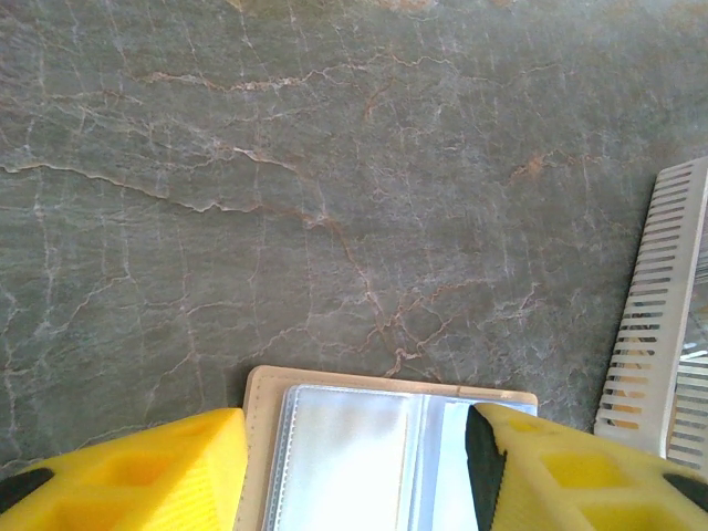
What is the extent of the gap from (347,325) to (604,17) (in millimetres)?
343

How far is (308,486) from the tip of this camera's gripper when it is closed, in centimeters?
6.7

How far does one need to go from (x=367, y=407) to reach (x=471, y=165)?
135mm

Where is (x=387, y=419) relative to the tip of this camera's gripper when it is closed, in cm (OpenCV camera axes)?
(1.4, 2.4, 7.3)

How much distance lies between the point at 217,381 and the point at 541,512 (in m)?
0.105

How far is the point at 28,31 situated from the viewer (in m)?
0.119

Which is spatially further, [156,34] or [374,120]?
[374,120]

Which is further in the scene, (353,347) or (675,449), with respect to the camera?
(675,449)

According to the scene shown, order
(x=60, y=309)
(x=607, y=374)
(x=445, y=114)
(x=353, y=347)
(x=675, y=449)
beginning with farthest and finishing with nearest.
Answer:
(x=675, y=449), (x=607, y=374), (x=445, y=114), (x=353, y=347), (x=60, y=309)

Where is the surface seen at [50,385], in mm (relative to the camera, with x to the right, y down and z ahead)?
(-78, 31, 113)

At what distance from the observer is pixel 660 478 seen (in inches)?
2.40

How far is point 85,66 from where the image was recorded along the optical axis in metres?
0.126

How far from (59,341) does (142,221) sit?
40 millimetres

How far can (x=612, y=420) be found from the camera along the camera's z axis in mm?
253

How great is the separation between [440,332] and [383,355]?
35 millimetres

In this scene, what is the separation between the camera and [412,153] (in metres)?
0.199

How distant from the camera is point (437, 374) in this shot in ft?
0.637

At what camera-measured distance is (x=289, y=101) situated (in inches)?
6.48

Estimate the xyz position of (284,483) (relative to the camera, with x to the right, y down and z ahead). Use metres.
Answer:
(-0.021, 0.070, 0.140)

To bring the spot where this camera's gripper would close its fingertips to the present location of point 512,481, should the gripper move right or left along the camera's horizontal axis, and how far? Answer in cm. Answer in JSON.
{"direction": "right", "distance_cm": 2.4}

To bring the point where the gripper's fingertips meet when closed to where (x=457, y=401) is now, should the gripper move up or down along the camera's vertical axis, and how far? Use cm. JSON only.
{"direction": "down", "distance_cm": 2.4}

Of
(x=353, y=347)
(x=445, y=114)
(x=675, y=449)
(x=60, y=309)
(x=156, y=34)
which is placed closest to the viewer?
(x=60, y=309)

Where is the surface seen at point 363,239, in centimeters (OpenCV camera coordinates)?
(0.6, -1.1, 17.8)

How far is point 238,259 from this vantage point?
0.480 ft

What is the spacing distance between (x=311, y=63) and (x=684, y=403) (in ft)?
1.140

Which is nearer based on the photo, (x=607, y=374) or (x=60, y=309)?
(x=60, y=309)

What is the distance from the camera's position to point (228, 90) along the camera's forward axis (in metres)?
0.151
